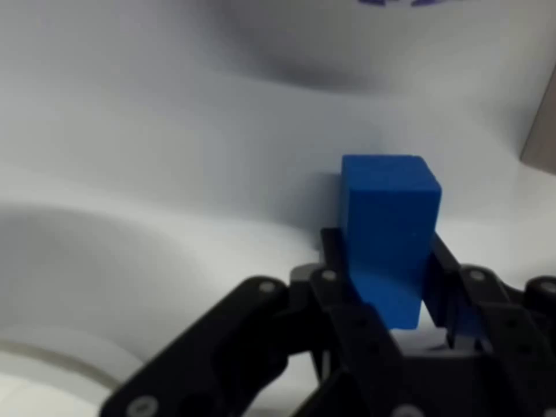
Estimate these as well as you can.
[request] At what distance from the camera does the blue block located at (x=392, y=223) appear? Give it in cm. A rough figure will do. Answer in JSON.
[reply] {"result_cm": 14}
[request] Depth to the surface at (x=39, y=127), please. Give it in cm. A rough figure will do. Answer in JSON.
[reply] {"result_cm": 17}
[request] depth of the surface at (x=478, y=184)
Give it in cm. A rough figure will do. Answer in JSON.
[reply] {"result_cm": 18}
